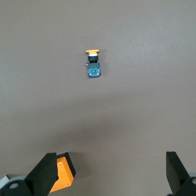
L/R offset to the orange-capped button @ [93, 63] from the tips? Give it in m. 0.072 metres left
Which direction along the image's vertical axis must the gripper shift to point at the orange-capped button @ [93, 63]? up
What depth does the camera see the orange-capped button @ [93, 63] at? Give it in m. 0.527 metres
